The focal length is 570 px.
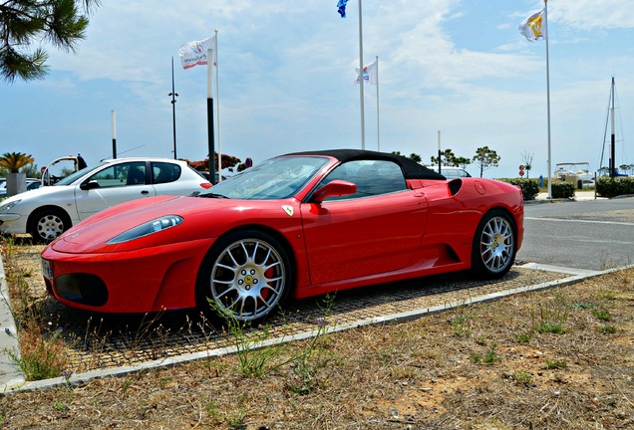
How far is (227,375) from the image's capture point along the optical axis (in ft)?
9.82

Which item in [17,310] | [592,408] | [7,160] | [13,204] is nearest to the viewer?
[592,408]

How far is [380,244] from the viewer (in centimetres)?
472

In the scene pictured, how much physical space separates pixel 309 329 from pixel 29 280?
11.8 feet

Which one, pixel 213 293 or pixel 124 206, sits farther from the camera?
pixel 124 206

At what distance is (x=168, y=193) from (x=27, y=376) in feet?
23.0

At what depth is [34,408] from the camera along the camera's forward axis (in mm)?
2629

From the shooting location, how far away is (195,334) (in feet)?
12.8

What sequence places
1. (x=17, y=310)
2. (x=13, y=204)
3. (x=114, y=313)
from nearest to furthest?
(x=114, y=313) < (x=17, y=310) < (x=13, y=204)

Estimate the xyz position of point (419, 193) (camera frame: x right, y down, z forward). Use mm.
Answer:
(924, -194, 5125)

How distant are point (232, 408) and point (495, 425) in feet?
3.78

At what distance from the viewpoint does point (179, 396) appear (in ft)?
8.97

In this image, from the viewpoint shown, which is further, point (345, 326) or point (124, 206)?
point (124, 206)

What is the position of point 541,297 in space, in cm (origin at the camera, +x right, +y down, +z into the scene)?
(192, 70, 484)

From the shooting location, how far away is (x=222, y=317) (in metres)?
3.64

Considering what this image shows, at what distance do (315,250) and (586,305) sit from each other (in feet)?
7.13

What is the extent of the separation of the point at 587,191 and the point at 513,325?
130 ft

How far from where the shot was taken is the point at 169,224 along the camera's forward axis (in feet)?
12.7

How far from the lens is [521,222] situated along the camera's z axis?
5984 mm

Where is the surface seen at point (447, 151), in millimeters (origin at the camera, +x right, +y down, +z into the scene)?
(14714, -7160, 64125)

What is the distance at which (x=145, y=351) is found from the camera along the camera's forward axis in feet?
11.7

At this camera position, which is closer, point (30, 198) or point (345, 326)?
point (345, 326)

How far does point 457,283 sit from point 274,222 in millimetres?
2309
